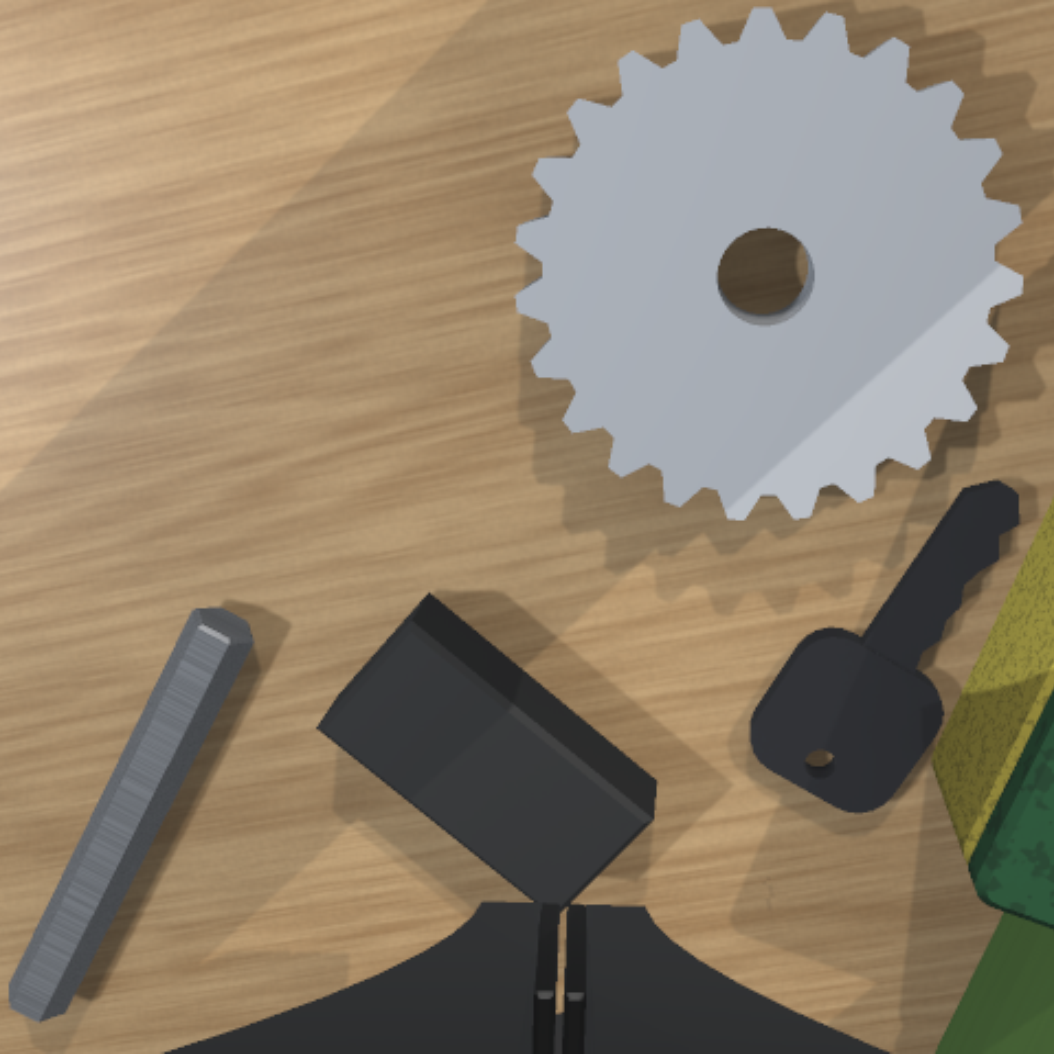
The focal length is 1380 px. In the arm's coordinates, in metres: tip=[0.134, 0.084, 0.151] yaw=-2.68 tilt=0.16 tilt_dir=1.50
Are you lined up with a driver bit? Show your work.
Driver bit: pixel (130, 811)
Going straight down, the gripper lands at: (604, 718)
Error right in the picture ~ -0.061 m
Error up in the picture ~ -0.014 m
Picture right, in the arm's axes = (cos(yaw), sin(yaw)) = (cos(-2.68), sin(-2.68)) = (-0.895, -0.445)
Picture up, in the arm's axes = (-sin(yaw), cos(yaw)) = (0.445, -0.895)
Move = error right * picture right + error up * picture up = -0.061 * (-0.895, -0.445) + (-0.014) * (0.445, -0.895) = (0.048, 0.040) m
Target = tip + move = (0.134, 0.084) + (0.048, 0.040) = (0.182, 0.124) m
Length of the move = sqrt(0.048**2 + 0.040**2) = 0.062 m
Lined up (within 0.02 m)? 0.062 >= 0.02, so no
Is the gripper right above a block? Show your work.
Block: pixel (490, 756)
Going straight down, the gripper lands at: (604, 718)
Error right in the picture ~ -0.013 m
Error up in the picture ~ 0.000 m
Picture right, in the arm's axes = (cos(yaw), sin(yaw)) = (cos(-2.68), sin(-2.68)) = (-0.895, -0.445)
Picture up, in the arm's axes = (-sin(yaw), cos(yaw)) = (0.445, -0.895)
Move = error right * picture right + error up * picture up = -0.013 * (-0.895, -0.445) + 0.000 * (0.445, -0.895) = (0.012, 0.006) m
Target = tip + move = (0.134, 0.084) + (0.012, 0.006) = (0.146, 0.090) m
Length of the move = sqrt(0.012**2 + 0.006**2) = 0.013 m
Lined up (within 0.02 m)? 0.013 < 0.02, so yes
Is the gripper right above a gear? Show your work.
Gear: pixel (804, 176)
Going straight down, the gripper lands at: (604, 718)
Error right in the picture ~ 0.020 m
Error up in the picture ~ 0.069 m
Picture right, in the arm's axes = (cos(yaw), sin(yaw)) = (cos(-2.68), sin(-2.68)) = (-0.895, -0.445)
Picture up, in the arm's axes = (-sin(yaw), cos(yaw)) = (0.445, -0.895)
Move = error right * picture right + error up * picture up = 0.020 * (-0.895, -0.445) + 0.069 * (0.445, -0.895) = (0.013, -0.071) m
Target = tip + move = (0.134, 0.084) + (0.013, -0.071) = (0.147, 0.013) m
Length of the move = sqrt(0.013**2 + (-0.071)**2) = 0.072 m
Lined up (within 0.02 m)? 0.072 >= 0.02, so no
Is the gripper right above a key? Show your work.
Key: pixel (877, 670)
Going straight down, the gripper lands at: (604, 718)
Error right in the picture ~ 0.034 m
Error up in the picture ~ 0.010 m
Picture right, in the arm's axes = (cos(yaw), sin(yaw)) = (cos(-2.68), sin(-2.68)) = (-0.895, -0.445)
Picture up, in the arm's axes = (-sin(yaw), cos(yaw)) = (0.445, -0.895)
Move = error right * picture right + error up * picture up = 0.034 * (-0.895, -0.445) + 0.010 * (0.445, -0.895) = (-0.026, -0.024) m
Target = tip + move = (0.134, 0.084) + (-0.026, -0.024) = (0.108, 0.060) m
Length of the move = sqrt((-0.026)**2 + (-0.024)**2) = 0.035 m
Lined up (within 0.02 m)? 0.035 >= 0.02, so no
